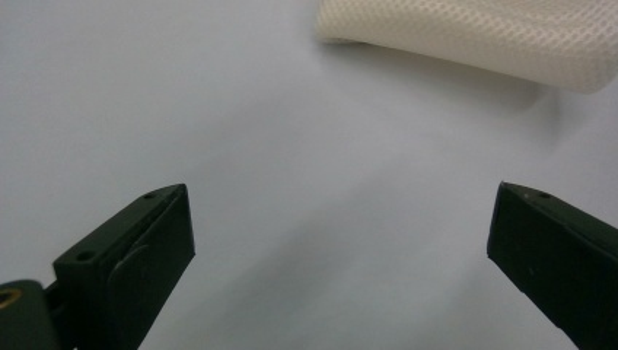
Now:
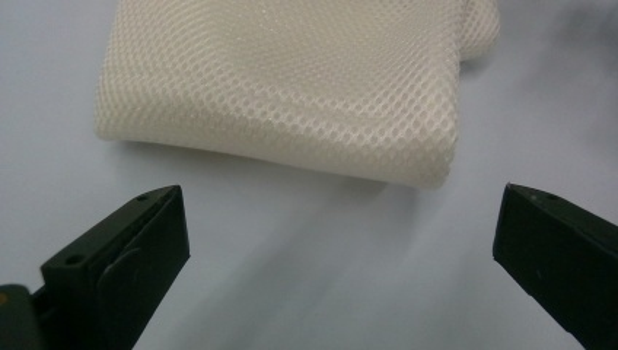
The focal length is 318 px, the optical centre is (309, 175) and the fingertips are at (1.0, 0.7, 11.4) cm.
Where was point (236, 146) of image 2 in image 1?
[427, 46]
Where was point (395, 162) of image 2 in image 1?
[565, 60]
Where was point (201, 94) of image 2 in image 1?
out of view
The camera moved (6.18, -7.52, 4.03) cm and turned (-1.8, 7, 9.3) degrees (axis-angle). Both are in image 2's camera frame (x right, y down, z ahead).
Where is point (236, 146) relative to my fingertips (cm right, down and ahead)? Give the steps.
Same point in image 1: (427, 46)
Lens distortion: small
Without the rotation = (427, 46) rotated by (1.8, -7, -9.3) degrees = (364, 25)
Parallax in x = 364 - 236 = 128 px
Pixels from centre = 364 - 309 = 55 px
Depth = (focal length * move right - pixels from centre * move ahead) / parallax = (318 * 6.18 - 55 * 4.03) / 128 = (1965.24 - 221.65) / 128 = 1743.59 / 128 = 13.6 cm
Right of the camera = (x - centre x) * depth / focal length = (236 - 309) * 13.6 / 318 = -3.1 cm
Down from the camera = (y - centre y) * depth / focal length = (146 - 175) * 13.6 / 318 = -1.2 cm
Offset = (right, down, depth) - fingertips = (-3.1, -1.2, 13.6) - (1.0, 0.7, 11.4) = (-4.1, -1.9, 2.2) cm
Between the fingers? no
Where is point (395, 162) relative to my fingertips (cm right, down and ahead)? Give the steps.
Same point in image 1: (565, 60)
Lens distortion: small
Without the rotation = (565, 60) rotated by (1.8, -7, -9.3) degrees = (489, 24)
Parallax in y = 24 - 162 = -138 px
Pixels from centre = 24 - 175 = -151 px
Depth = (focal length * move down - pixels from centre * move ahead) / parallax = (318 * (-7.52) - (-151) * 4.03) / (-138) = (-2391.36 - (-608.53)) / (-138) = -1782.83 / (-138) = 12.9 cm
Right of the camera = (x - centre x) * depth / focal length = (395 - 309) * 12.9 / 318 = 3.5 cm
Down from the camera = (y - centre y) * depth / focal length = (162 - 175) * 12.9 / 318 = -0.5 cm
Offset = (right, down, depth) - fingertips = (3.5, -0.5, 12.9) - (1.0, 0.7, 11.4) = (2.5, -1.2, 1.5) cm
Between the fingers? no
